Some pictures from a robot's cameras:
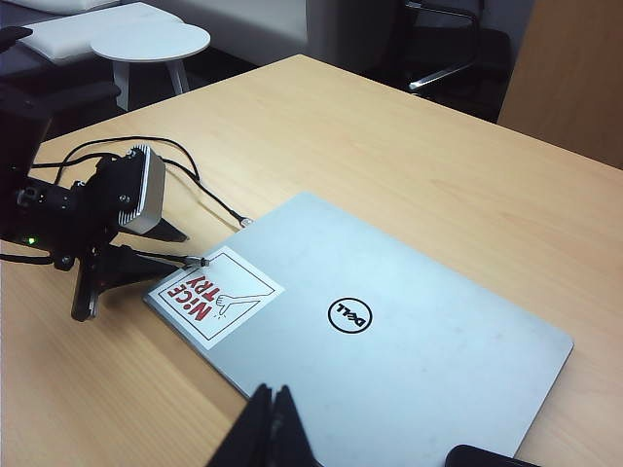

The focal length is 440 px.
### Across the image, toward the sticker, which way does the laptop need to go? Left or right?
left

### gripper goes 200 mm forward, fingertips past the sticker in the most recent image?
no

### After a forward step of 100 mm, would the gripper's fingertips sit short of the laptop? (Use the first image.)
yes

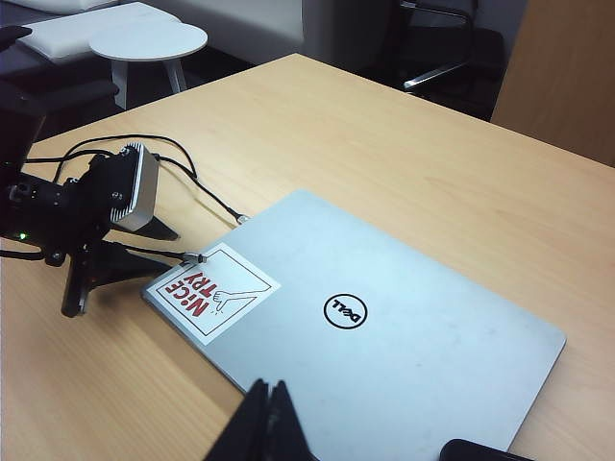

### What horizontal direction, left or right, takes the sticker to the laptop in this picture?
right

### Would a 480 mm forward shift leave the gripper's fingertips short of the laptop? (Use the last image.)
no

